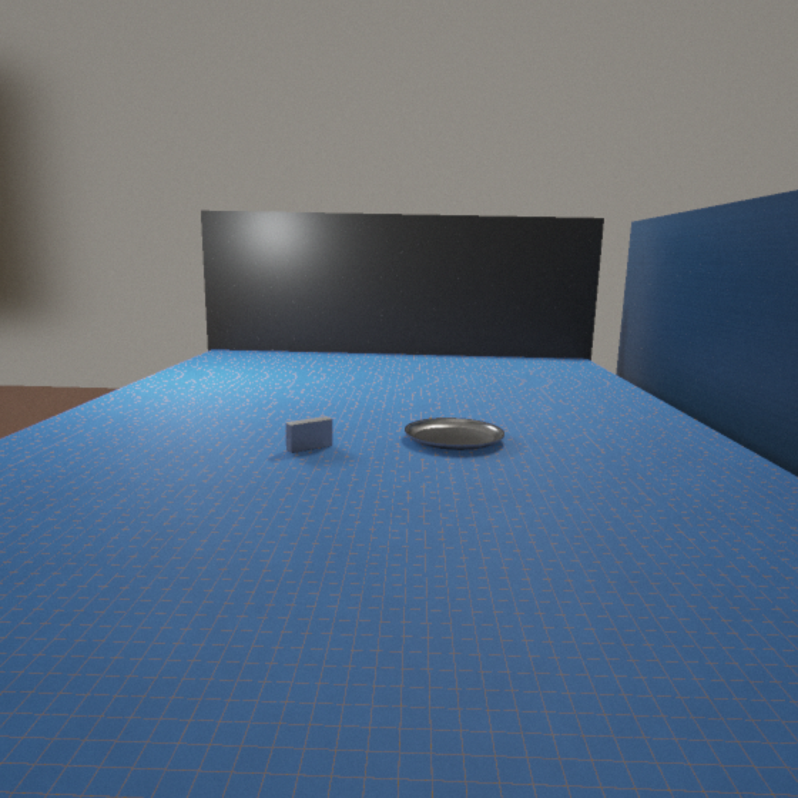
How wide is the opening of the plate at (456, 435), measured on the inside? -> 138 mm
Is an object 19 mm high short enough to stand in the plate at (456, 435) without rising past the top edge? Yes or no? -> No
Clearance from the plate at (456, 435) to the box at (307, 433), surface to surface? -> 105 mm
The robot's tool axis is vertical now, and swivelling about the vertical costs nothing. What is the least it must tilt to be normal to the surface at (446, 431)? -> 2 deg
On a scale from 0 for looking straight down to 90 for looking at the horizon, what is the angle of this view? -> 77 deg
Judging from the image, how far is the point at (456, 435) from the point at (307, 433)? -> 223 mm
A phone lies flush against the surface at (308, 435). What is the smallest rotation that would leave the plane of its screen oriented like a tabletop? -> 90 deg
